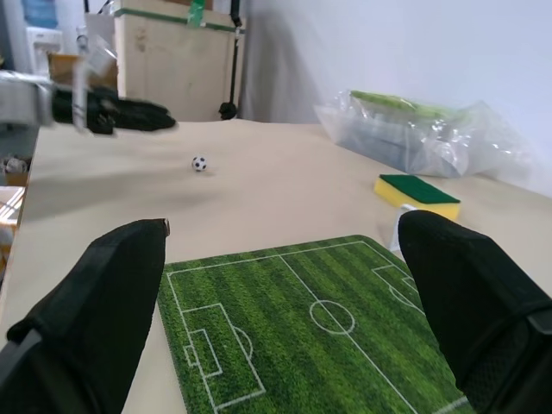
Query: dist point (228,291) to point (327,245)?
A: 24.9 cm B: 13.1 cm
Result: B
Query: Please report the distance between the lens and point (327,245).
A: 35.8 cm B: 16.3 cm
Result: A
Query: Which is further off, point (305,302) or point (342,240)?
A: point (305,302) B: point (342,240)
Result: B
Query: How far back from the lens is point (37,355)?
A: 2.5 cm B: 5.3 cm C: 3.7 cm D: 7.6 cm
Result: B
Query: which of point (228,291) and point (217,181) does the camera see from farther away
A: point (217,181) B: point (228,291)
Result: A
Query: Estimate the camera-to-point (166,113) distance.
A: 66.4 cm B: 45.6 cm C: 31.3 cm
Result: B
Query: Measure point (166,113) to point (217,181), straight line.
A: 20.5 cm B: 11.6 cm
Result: B
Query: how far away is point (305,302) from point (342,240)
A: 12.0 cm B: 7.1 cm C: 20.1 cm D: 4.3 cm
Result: A
